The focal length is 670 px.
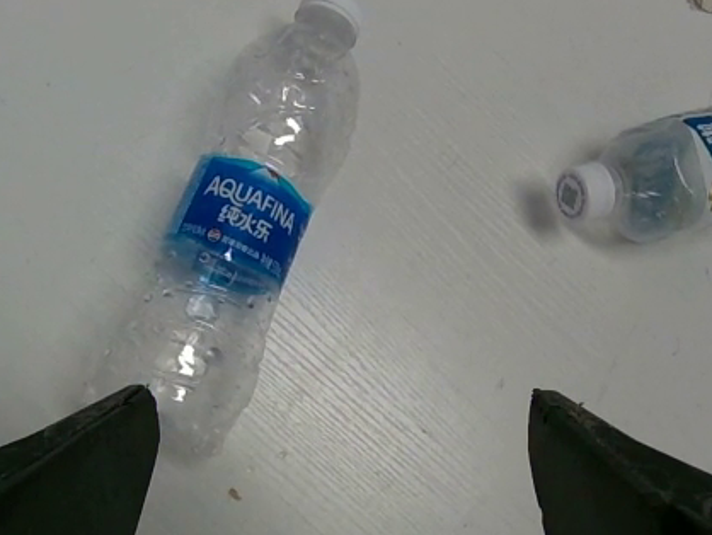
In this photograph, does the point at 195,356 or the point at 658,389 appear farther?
the point at 658,389

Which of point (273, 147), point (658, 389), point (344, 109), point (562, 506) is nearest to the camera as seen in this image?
point (562, 506)

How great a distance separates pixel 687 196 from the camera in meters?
0.35

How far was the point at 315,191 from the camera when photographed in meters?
0.31

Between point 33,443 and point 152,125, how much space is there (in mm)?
257

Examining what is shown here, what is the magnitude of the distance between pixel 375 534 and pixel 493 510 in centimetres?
6.7

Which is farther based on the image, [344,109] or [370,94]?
[370,94]

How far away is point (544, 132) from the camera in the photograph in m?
0.40

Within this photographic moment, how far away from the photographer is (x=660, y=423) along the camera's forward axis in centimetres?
38.7

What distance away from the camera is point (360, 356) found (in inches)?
13.50

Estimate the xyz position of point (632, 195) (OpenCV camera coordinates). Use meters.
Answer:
(0.150, -0.039, 0.363)

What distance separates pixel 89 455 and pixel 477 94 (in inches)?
13.11

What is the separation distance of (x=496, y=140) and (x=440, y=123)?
0.04 m

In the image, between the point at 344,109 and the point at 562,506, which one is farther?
the point at 344,109

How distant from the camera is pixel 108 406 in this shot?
128 millimetres

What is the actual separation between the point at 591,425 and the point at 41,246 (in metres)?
0.27

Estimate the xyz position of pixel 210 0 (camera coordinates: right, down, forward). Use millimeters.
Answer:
(-76, -138, 361)

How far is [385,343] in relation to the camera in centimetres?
34.8

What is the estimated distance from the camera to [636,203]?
364mm

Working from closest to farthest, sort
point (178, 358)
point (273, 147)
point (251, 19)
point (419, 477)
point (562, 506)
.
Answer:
point (562, 506) → point (178, 358) → point (273, 147) → point (419, 477) → point (251, 19)

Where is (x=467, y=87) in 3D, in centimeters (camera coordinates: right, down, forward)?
(6.4, -10.3, 39.5)

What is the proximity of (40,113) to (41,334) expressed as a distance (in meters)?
0.10

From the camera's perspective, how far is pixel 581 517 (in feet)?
0.35
